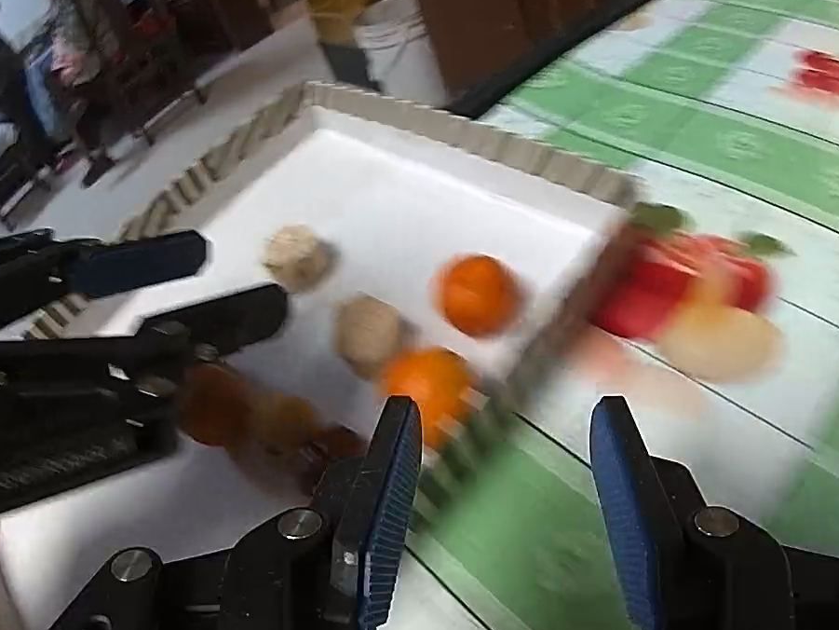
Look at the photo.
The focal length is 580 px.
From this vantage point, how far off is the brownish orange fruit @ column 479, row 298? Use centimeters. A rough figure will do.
21 centimeters
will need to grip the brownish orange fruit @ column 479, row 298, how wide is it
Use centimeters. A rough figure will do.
3 centimeters
